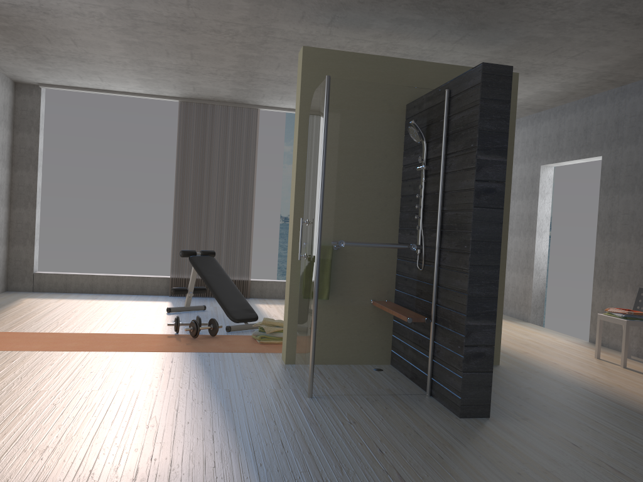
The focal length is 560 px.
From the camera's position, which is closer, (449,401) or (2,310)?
(449,401)

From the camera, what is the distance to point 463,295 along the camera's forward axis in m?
3.40

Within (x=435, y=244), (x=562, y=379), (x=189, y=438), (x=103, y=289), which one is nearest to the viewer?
(x=189, y=438)

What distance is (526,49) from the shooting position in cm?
489

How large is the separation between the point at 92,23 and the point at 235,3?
1.49 meters

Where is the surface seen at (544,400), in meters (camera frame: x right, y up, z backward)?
(1.54, -1.10, -3.84)

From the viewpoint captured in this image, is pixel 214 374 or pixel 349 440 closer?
pixel 349 440

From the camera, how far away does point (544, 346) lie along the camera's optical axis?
578cm

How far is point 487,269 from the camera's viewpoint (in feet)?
11.1

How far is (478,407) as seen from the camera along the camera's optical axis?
3398 millimetres

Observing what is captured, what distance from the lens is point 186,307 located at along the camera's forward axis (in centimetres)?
660

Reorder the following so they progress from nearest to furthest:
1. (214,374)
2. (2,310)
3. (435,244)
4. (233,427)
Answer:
(233,427)
(435,244)
(214,374)
(2,310)

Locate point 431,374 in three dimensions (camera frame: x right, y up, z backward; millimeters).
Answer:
(747, -909, -3776)

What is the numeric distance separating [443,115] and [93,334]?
3619 millimetres

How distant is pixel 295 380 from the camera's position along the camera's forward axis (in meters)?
3.99

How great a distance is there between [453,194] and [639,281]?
3.05 m

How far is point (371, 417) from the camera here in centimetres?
331

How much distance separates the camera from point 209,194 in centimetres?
787

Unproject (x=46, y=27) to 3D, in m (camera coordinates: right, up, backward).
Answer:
(-2.48, 1.93, -5.03)

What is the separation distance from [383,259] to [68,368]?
237 cm

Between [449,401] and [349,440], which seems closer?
[349,440]

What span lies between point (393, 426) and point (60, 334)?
10.9ft

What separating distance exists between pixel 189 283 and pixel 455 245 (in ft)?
12.7
